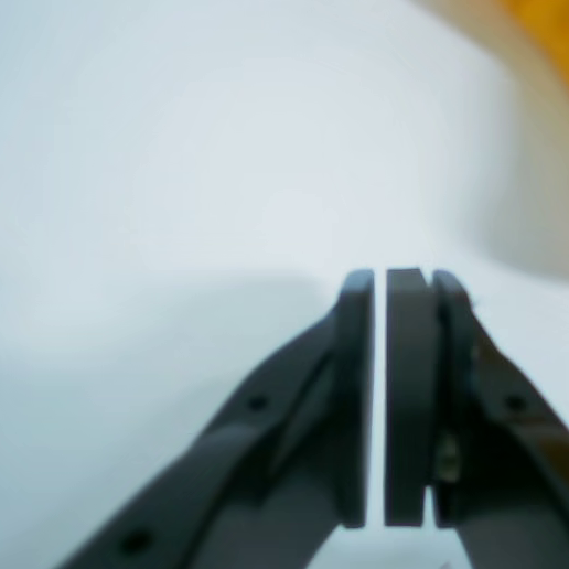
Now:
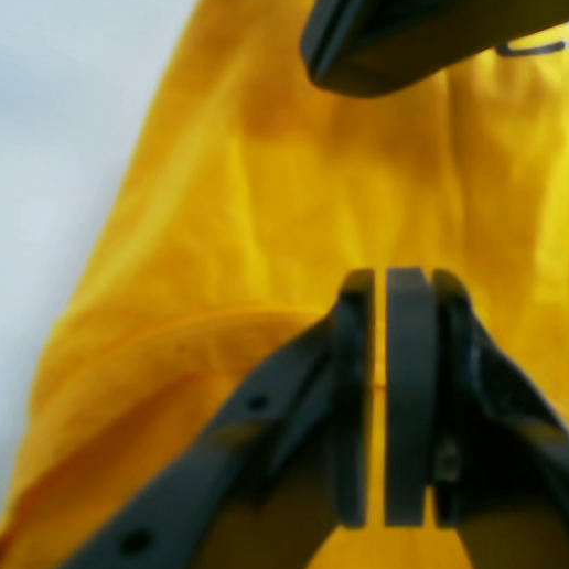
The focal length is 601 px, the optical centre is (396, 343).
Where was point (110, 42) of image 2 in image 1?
out of view
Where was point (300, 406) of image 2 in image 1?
on the gripper
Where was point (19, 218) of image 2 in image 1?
out of view
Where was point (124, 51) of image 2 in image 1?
out of view
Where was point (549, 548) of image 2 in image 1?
on the gripper
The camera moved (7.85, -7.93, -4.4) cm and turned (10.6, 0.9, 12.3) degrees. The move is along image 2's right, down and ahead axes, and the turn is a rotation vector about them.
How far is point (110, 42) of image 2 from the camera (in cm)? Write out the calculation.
In image 1: out of view, so can't triangulate
Estimated depth ≈ 22.8 cm
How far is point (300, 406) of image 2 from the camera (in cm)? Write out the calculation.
In image 1: it moves with the camera, so can't triangulate
Estimated depth ≈ 8.5 cm
